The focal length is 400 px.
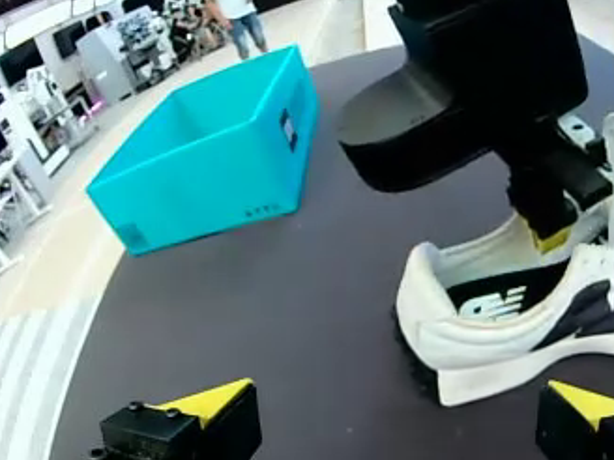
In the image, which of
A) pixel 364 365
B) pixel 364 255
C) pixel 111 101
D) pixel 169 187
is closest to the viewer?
pixel 364 365

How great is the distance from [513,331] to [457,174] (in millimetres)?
291

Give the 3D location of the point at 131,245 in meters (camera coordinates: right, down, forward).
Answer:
(-0.282, 0.023, 0.589)

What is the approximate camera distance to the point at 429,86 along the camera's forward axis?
0.16 meters

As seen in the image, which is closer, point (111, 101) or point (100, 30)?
point (100, 30)

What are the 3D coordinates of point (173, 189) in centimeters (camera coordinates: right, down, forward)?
(-18.2, -5.3, 51.1)

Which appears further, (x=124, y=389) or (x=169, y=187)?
(x=169, y=187)

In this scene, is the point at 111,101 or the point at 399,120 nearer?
the point at 399,120

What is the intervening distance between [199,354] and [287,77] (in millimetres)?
426

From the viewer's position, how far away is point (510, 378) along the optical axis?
24.4 cm

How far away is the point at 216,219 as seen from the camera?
541 millimetres

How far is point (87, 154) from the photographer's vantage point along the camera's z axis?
5.03 meters

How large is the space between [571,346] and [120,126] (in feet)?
19.75

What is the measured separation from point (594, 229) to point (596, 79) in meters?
0.53

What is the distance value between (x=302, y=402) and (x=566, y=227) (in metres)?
0.25

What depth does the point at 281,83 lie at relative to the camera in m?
0.56

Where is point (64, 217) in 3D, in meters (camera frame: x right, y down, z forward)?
(-2.542, -0.133, 3.542)

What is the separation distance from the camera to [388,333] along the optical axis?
333 mm

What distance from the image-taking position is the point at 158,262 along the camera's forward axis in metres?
0.56

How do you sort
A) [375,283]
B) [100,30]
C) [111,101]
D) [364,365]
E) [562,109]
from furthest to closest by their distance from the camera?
[111,101]
[100,30]
[375,283]
[364,365]
[562,109]

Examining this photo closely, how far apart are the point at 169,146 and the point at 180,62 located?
267.81 inches

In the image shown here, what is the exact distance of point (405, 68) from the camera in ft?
0.62

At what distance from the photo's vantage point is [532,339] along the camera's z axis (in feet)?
0.69
